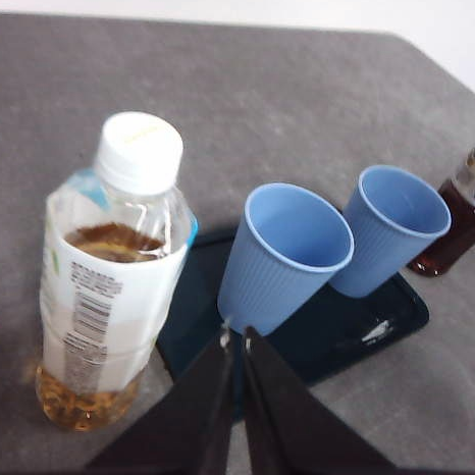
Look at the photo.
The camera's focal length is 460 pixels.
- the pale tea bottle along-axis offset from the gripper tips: 60 millimeters
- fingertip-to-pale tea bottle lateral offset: left: 50 millimeters
